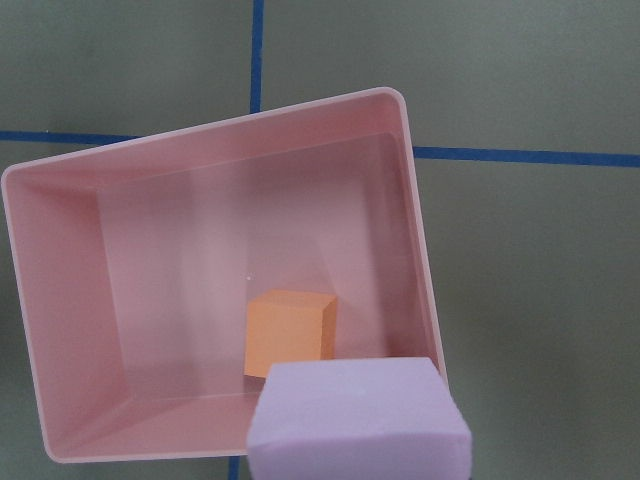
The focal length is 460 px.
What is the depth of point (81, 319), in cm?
42.7
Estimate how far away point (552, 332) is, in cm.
38.7
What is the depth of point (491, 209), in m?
0.391
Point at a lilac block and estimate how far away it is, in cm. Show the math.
Position in the image: (376, 419)
Edges: (253, 419), (462, 419)
Size in the image = 462 − 253 = 209 px
Real size ≈ 6.0 cm
Distance = focal length × real size ÷ size in the image = 460 × 6.0 ÷ 209 = 13.2 cm
